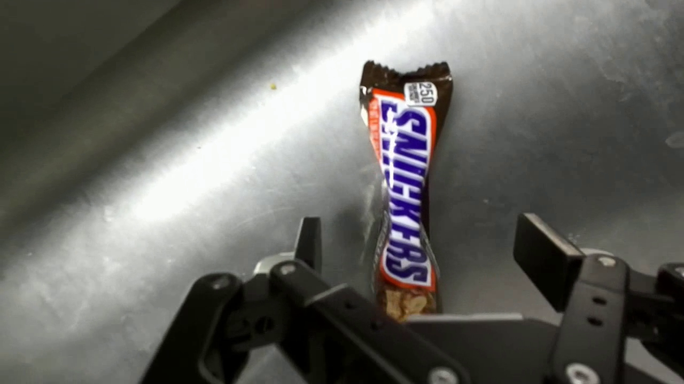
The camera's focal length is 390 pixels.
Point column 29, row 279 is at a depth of 19.9cm.
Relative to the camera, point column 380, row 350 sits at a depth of 7.9cm.
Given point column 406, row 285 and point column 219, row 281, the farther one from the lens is point column 406, row 285.
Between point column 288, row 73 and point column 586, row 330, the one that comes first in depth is point column 586, row 330.
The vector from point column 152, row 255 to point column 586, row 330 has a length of 18.4cm.
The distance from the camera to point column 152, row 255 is 19.5cm.
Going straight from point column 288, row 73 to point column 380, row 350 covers 13.4cm.
